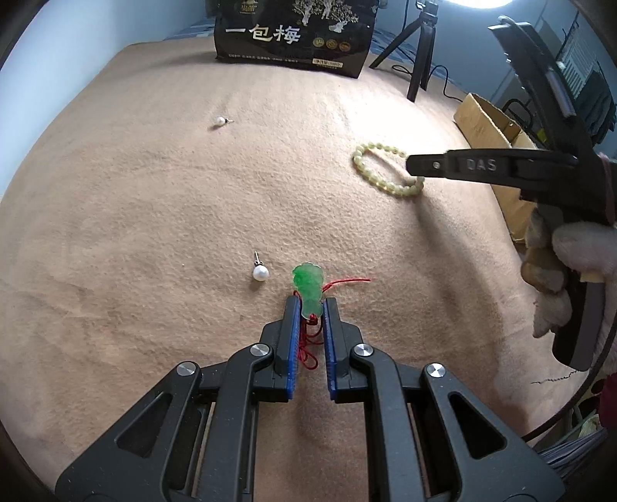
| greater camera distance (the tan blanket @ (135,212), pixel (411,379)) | the tan blanket @ (135,212) |
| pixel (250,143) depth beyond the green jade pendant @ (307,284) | 5.8 centimetres |
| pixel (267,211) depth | 15.5 centimetres |
